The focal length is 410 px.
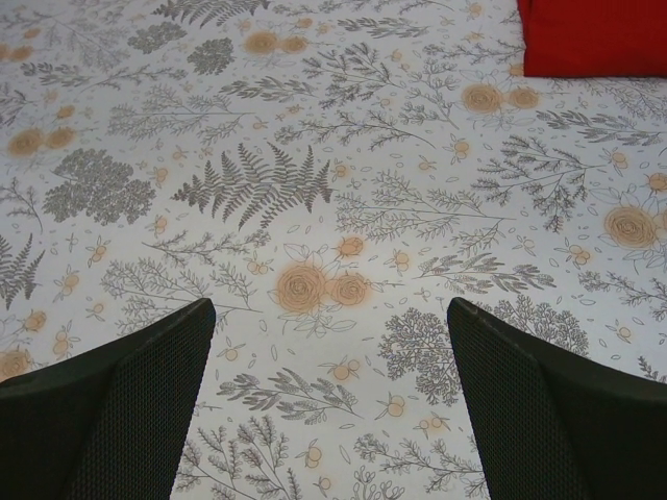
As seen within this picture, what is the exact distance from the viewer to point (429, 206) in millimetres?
364

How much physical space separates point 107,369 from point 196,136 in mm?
388

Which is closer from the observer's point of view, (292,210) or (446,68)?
(292,210)

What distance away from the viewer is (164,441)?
0.346 ft

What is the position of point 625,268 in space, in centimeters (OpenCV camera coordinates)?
(23.3, 1.1, 32.3)

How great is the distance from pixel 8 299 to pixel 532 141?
504 millimetres

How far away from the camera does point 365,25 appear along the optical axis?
474 mm

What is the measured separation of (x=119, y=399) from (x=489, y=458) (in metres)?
0.094

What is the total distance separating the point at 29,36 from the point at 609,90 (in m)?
0.693

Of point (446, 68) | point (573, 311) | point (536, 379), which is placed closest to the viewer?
point (536, 379)

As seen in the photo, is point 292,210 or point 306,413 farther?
point 292,210

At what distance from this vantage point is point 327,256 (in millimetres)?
354

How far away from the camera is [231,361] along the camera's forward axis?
1.062 ft

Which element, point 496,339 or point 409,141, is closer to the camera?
point 496,339

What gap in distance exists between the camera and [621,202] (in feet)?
1.137

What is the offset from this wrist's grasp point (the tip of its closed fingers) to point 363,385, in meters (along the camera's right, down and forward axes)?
(0.023, 0.079, 0.157)

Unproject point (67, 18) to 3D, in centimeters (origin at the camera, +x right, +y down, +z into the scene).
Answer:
(-35.6, -31.5, 54.0)

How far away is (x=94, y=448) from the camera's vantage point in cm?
7.6

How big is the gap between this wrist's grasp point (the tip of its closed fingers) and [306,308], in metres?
0.190

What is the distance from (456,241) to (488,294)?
5.2cm

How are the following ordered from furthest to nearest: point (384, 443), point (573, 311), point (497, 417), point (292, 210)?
point (292, 210) → point (573, 311) → point (384, 443) → point (497, 417)

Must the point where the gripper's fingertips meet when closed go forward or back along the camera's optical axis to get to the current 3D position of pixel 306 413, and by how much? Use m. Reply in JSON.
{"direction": "forward", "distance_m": 0.153}

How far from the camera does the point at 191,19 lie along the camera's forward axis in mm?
512

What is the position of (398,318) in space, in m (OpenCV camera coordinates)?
(0.051, 0.050, 0.325)

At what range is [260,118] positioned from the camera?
16.90 inches

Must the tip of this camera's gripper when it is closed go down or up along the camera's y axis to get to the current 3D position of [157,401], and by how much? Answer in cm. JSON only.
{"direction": "down", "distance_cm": 1.8}

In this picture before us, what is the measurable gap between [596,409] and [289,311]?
0.931 ft
